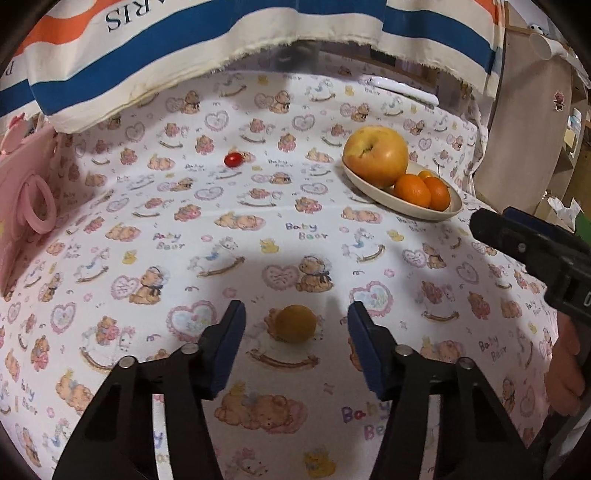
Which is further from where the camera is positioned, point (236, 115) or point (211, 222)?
point (236, 115)

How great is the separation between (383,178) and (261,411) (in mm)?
259

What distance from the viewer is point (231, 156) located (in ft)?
0.996

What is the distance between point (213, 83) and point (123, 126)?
153 millimetres

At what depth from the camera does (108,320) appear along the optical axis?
120mm

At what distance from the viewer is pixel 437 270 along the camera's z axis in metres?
0.192

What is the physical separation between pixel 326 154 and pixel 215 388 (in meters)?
0.375

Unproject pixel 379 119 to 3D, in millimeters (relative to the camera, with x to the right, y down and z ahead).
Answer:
(147, -219, 327)

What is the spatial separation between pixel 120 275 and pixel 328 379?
0.181 m

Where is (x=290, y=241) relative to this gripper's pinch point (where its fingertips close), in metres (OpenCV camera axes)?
(-0.003, -0.039, 0.073)

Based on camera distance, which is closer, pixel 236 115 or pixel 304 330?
pixel 304 330

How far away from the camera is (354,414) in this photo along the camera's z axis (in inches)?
3.91

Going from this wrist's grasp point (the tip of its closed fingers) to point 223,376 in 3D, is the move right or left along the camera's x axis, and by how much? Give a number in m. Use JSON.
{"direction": "left", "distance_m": 0.026}

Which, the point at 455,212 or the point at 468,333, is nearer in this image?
the point at 468,333

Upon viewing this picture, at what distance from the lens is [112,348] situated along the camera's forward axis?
107mm

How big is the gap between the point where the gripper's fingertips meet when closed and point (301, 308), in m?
0.006

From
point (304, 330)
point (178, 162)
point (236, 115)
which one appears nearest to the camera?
point (304, 330)

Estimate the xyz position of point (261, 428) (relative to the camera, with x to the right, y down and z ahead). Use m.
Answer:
(-0.017, 0.097, 0.091)

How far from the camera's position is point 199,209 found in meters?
0.229

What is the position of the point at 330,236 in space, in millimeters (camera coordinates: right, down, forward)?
(34, -10, 214)

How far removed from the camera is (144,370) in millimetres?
60

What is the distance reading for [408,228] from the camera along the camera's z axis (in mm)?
237

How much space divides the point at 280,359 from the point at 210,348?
0.062m

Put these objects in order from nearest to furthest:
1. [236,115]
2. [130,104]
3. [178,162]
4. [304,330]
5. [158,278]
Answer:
[304,330] → [158,278] → [130,104] → [236,115] → [178,162]

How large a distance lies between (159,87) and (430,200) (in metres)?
0.374

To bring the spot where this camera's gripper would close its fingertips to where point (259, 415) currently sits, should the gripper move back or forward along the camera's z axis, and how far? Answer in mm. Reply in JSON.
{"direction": "back", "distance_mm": 34}

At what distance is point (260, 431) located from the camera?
0.090 meters
